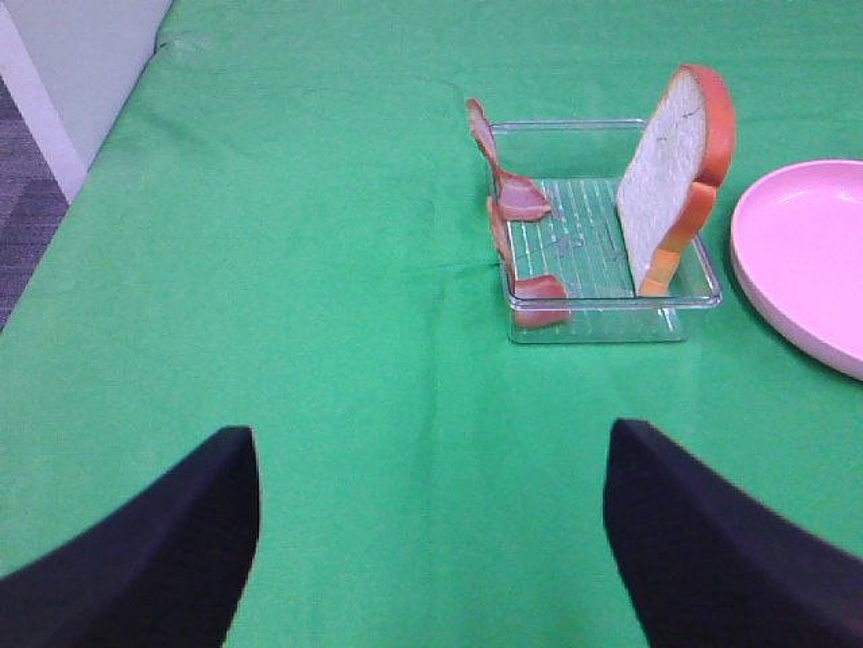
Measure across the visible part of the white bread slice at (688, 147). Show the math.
Actual size ≈ 13.8 cm
Endpoints: (631, 270), (721, 78)
Size in pixels = √((721 − 631)² + (270 − 78)²) = 212 px
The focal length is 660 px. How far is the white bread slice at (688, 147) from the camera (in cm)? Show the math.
Distance = focal length × actual size / size in pixels = 660 × 13.8 / 212 = 43.0 cm
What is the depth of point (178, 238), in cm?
50.9
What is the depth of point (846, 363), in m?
0.416
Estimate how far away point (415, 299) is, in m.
0.472
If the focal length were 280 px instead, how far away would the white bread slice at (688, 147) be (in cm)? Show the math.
Distance = focal length × actual size / size in pixels = 280 × 13.8 / 212 = 18.2 cm
